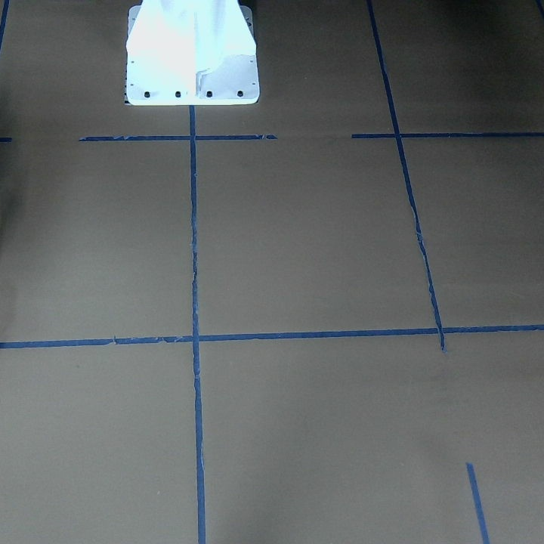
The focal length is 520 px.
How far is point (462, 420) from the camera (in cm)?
80.1
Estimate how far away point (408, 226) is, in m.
0.936
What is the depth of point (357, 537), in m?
0.728
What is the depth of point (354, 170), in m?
0.979
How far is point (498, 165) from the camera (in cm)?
100.8
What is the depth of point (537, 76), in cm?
110.7
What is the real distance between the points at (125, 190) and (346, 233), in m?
0.404
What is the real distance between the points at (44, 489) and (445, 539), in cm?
56.6
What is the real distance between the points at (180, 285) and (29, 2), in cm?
74.2
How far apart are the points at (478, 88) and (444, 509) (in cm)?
82.0
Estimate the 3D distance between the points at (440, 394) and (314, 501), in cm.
25.9
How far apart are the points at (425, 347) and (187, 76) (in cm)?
67.0
